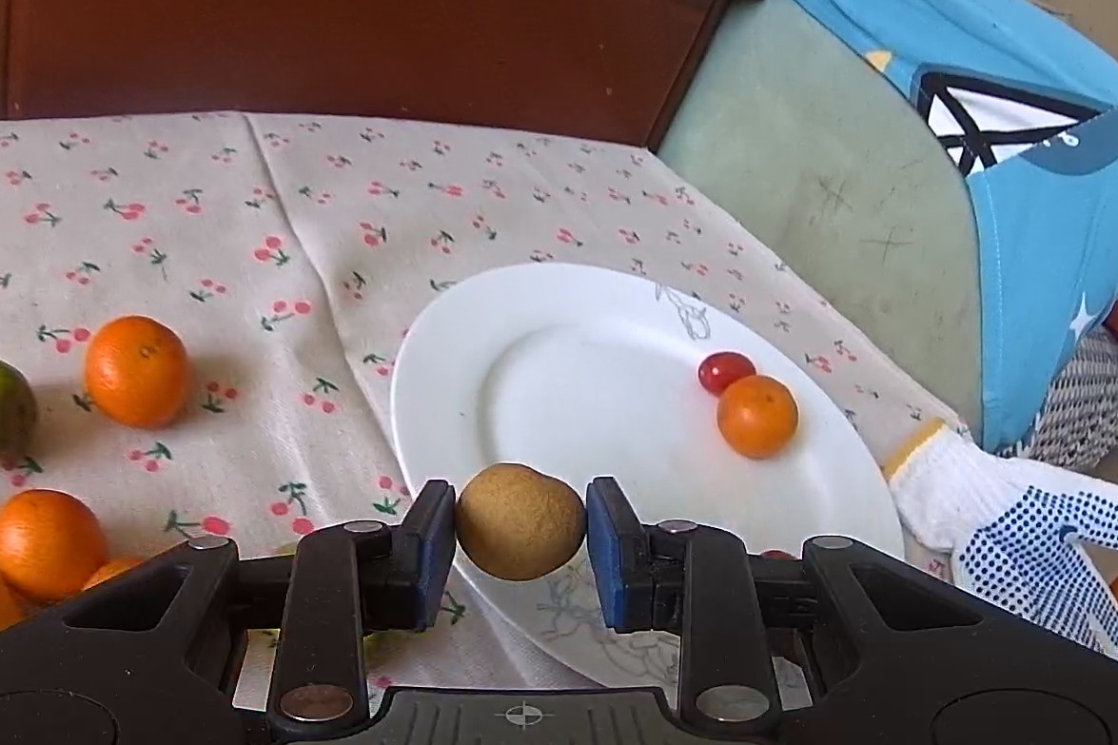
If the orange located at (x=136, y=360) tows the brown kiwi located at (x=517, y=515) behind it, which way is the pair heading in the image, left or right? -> Left.
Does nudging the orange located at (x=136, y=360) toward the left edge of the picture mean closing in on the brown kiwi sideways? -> No.
